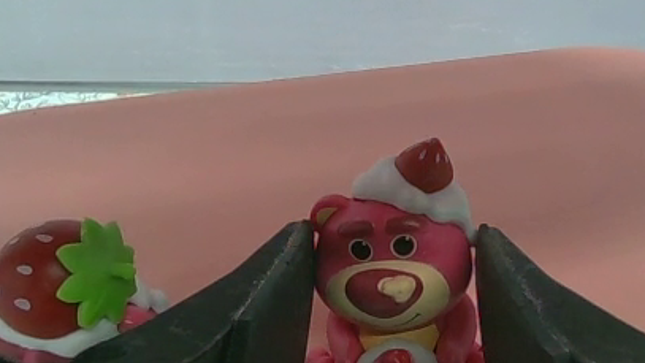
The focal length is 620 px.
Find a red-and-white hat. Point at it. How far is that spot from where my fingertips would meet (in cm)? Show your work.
Where the fingertips would meet: at (393, 241), depth ≈ 14.9 cm
Red-and-white hat: at (414, 179), depth ≈ 13.7 cm
Forward = object depth - fingertip depth = 13.7 - 14.9 = -1.2 cm
Right of the fingertips ≈ 0.5 cm
Down from the fingertips ≈ -1.5 cm
Straight-line distance = √(forward² + right² + down²) = √((-1.2)² + 0.5² + (-1.5)²) = 2.0 cm
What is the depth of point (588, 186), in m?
0.221
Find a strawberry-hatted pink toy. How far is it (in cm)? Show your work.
Location: (403, 351)
Edges: (324, 299), (466, 287)
Apparent size = √((466 - 324)² + (299 - 287)²) = 143 px
True size ≈ 3.2 cm
Depth = focal length × true size / apparent size = 620 × 3.2 / 143 = 13.9 cm
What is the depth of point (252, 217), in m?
0.201
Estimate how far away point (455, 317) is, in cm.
14.2
